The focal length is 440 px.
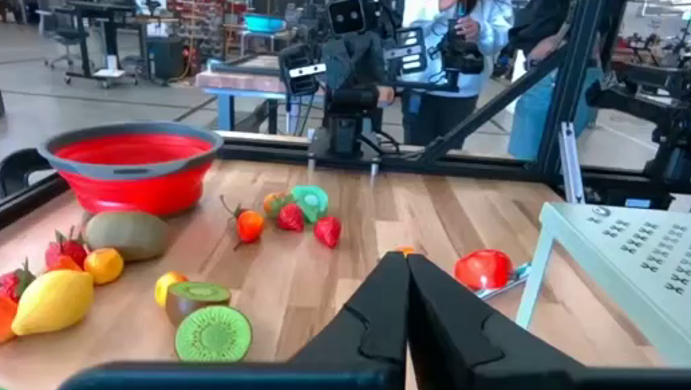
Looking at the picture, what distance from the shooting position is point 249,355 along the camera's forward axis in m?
0.300

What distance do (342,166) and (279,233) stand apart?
0.787ft

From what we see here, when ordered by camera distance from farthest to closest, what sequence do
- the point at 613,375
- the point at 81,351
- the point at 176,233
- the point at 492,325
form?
the point at 176,233, the point at 81,351, the point at 492,325, the point at 613,375

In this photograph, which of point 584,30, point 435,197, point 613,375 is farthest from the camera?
point 584,30

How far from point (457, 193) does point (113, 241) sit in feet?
1.401

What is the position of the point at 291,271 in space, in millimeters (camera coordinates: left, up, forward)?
(49, -70, 397)

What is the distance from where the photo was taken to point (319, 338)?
0.217 feet

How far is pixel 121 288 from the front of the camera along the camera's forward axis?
1.209 feet

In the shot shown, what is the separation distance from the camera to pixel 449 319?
71mm

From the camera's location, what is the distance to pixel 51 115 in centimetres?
345.6

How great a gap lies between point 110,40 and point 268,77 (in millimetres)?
3284

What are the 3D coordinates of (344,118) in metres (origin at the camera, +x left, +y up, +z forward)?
(0.000, 0.123, 0.706)

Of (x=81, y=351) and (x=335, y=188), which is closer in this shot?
(x=81, y=351)

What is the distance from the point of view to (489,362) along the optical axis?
0.057m

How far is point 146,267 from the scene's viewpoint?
40.1 centimetres

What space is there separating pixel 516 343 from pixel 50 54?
559.1 cm

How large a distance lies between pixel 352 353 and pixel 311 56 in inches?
22.26

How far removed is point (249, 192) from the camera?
1.827ft

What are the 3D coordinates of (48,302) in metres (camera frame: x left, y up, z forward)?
(0.215, -0.078, 0.319)

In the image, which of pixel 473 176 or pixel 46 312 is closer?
pixel 46 312

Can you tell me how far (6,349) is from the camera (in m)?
0.301

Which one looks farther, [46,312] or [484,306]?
[46,312]

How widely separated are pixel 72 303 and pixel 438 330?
342 mm
